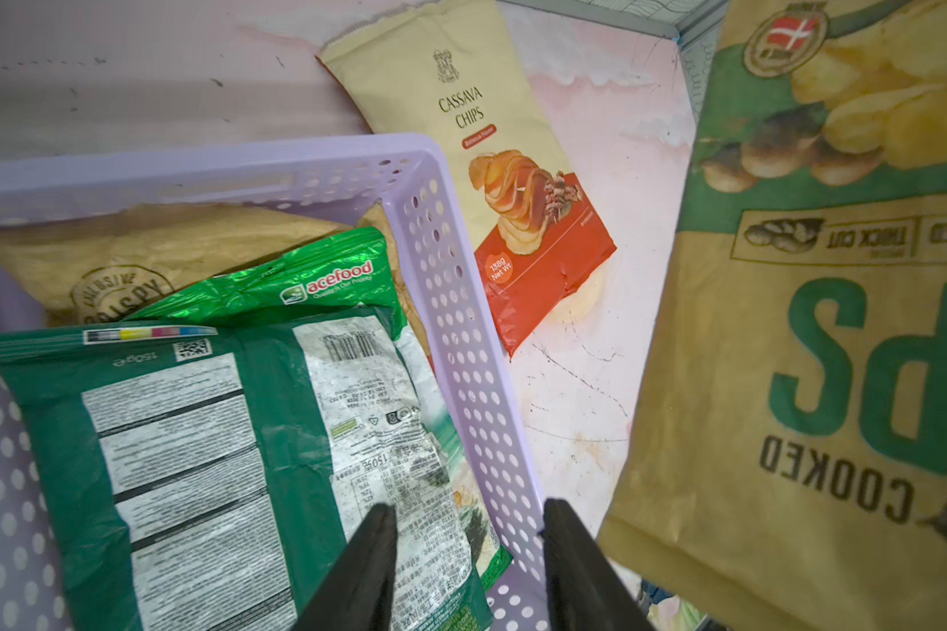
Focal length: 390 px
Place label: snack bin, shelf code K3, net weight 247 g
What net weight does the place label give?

247 g

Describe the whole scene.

A light purple plastic basket holds several packets, including a dark green one with white label panels. A cream and red bag of cassava chips lies on the pale pink surface beside it, and a large brown and green bag fills the right side. Two dark gripper fingers show at the bottom edge.

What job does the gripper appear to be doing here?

Sorting or packing snack bags with a basket

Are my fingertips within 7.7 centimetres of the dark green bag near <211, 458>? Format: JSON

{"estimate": false}

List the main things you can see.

Purple basket, several snack bags, dark gripper fingers

